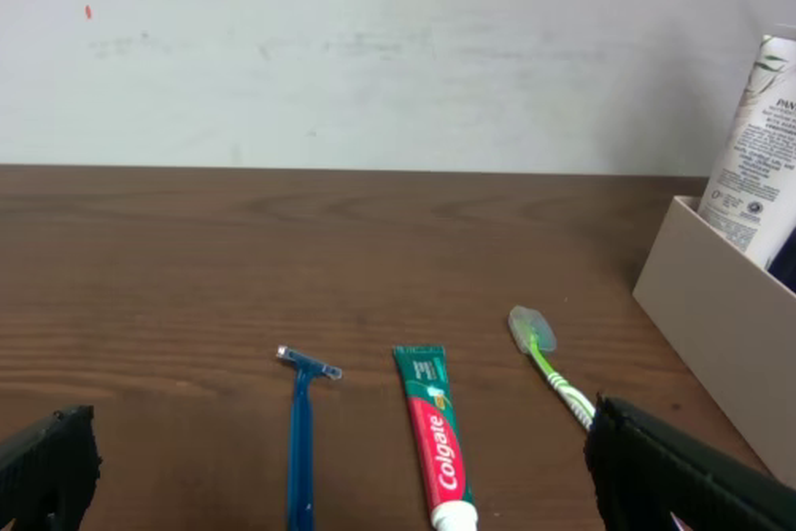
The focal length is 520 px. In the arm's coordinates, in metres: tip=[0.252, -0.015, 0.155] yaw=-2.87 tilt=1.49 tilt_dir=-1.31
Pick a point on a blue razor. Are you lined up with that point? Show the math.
Blue razor: pixel (309, 366)
Going straight down, the gripper lands: below the image
Error right in the image ≈ -0.001 m
Error up in the image ≈ 0.186 m
Image right, in the arm's axes = (cos(yaw), sin(yaw)) = (cos(-2.87), sin(-2.87)) = (-0.963, -0.268)
Image up, in the arm's axes = (-sin(yaw), cos(yaw)) = (0.268, -0.963)
Move = error right * image right + error up * image up = -0.001 * (-0.963, -0.268) + 0.186 * (0.268, -0.963) = (0.051, -0.179) m
Goal = tip + move = (0.252, -0.015) + (0.051, -0.179) = (0.303, -0.194) m
Length of the move = sqrt(0.051^2 + (-0.179)^2) = 0.186 m
Lined up (within 0.02 m)? 0.186 >= 0.02, so no
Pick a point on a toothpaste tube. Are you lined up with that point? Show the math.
Toothpaste tube: pixel (418, 358)
Going straight down, the gripper lands: below the image
Error right in the image ≈ 0.071 m
Error up in the image ≈ 0.191 m
Image right, in the arm's axes = (cos(yaw), sin(yaw)) = (cos(-2.87), sin(-2.87)) = (-0.963, -0.268)
Image up, in the arm's axes = (-sin(yaw), cos(yaw)) = (0.268, -0.963)
Move = error right * image right + error up * image up = 0.071 * (-0.963, -0.268) + 0.191 * (0.268, -0.963) = (-0.017, -0.203) m
Goal = tip + move = (0.252, -0.015) + (-0.017, -0.203) = (0.235, -0.218) m
Length of the move = sqrt((-0.017)^2 + (-0.203)^2) = 0.204 m
Lined up (within 0.02 m)? 0.204 >= 0.02, so no
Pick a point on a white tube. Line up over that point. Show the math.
White tube: pixel (779, 156)
Going straight down, the gripper lands: below the image
Error right in the image ≈ 0.276 m
Error up in the image ≈ 0.230 m
Image right, in the arm's axes = (cos(yaw), sin(yaw)) = (cos(-2.87), sin(-2.87)) = (-0.963, -0.268)
Image up, in the arm's axes = (-sin(yaw), cos(yaw)) = (0.268, -0.963)
Move = error right * image right + error up * image up = 0.276 * (-0.963, -0.268) + 0.230 * (0.268, -0.963) = (-0.204, -0.295) m
Goal = tip + move = (0.252, -0.015) + (-0.204, -0.295) = (0.048, -0.310) m
Length of the move = sqrt((-0.204)^2 + (-0.295)^2) = 0.359 m
Already lined up (within 0.02 m)? 0.359 >= 0.02, so no
